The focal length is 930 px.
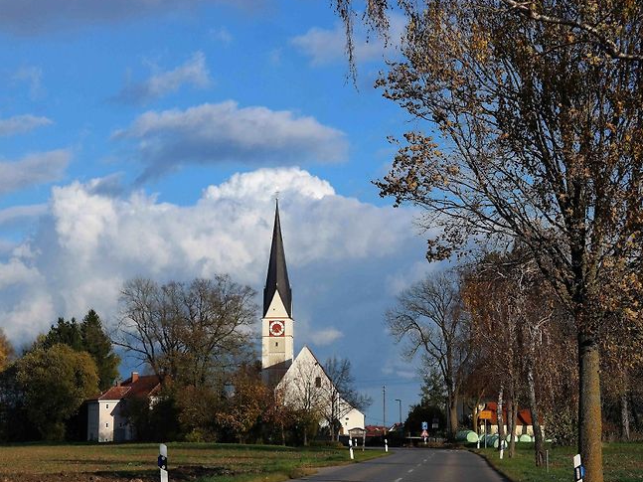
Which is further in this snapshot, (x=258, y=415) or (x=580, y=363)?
(x=258, y=415)

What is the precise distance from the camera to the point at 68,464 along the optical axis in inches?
1640

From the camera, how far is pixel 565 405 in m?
45.7

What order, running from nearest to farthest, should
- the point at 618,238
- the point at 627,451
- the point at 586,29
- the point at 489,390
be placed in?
the point at 586,29, the point at 618,238, the point at 627,451, the point at 489,390

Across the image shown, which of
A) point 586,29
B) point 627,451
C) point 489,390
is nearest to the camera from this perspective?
point 586,29

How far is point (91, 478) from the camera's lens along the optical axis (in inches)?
1071

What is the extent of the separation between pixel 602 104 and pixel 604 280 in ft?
10.4

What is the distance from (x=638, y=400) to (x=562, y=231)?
67.3m

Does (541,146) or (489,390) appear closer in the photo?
(541,146)

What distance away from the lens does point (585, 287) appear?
17.4 meters

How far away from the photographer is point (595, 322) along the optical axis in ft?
54.0

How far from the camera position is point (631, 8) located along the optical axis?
1156 cm

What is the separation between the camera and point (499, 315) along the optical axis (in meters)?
25.4

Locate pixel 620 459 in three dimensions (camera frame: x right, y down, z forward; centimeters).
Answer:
(1455, 1063, 4522)

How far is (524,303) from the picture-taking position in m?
19.6

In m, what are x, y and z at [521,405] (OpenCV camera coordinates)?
(13.13, 10.84, 61.06)

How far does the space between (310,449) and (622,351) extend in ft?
179

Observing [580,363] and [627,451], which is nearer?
[580,363]

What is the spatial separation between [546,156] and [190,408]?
214ft

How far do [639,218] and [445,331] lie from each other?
6537 centimetres

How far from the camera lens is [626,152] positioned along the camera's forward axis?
50.1 ft

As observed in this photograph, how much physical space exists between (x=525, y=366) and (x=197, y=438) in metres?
50.0

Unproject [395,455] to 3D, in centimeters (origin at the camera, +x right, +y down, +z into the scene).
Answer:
(441, 1289, 5571)
